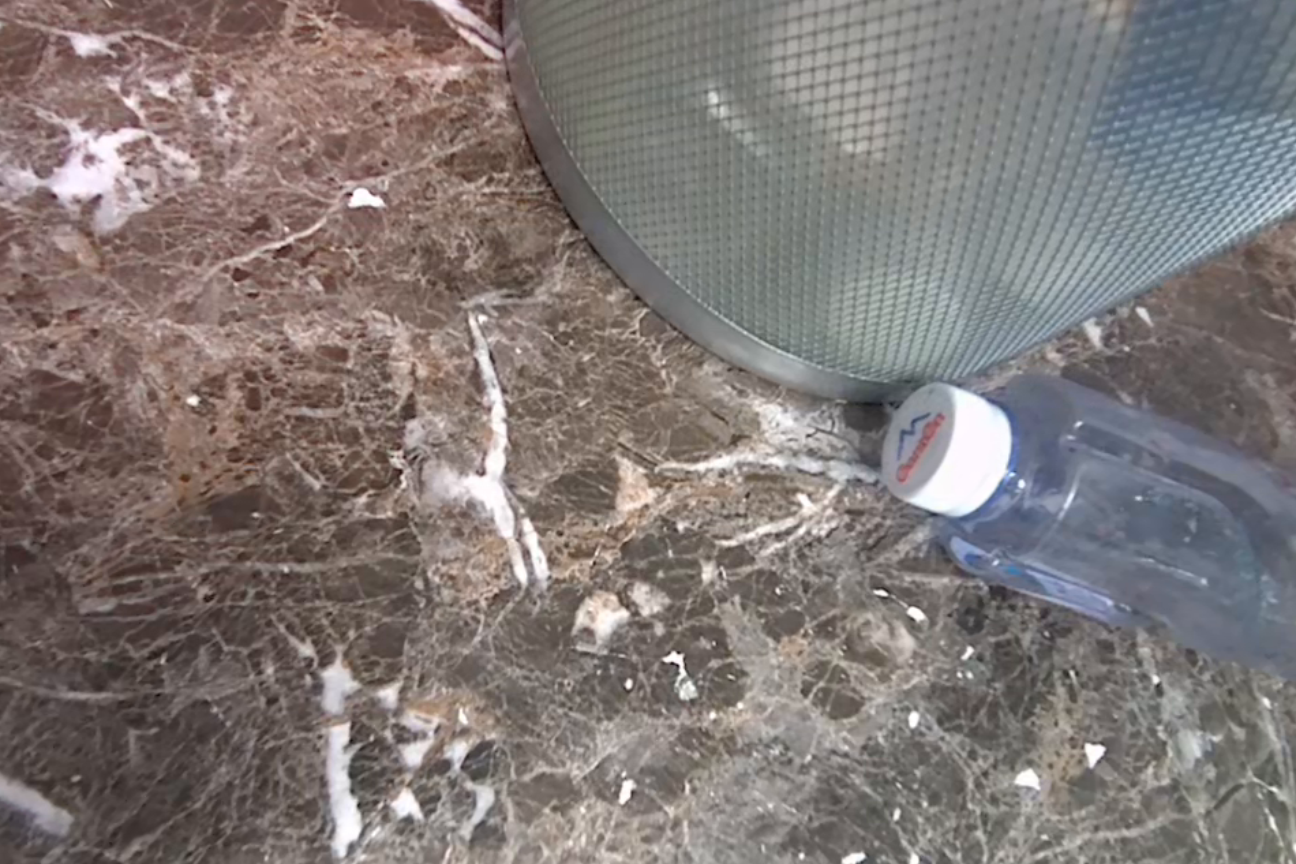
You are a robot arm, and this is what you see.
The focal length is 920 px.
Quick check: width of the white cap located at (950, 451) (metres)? about 0.033 m
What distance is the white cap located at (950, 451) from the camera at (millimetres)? about 241 mm
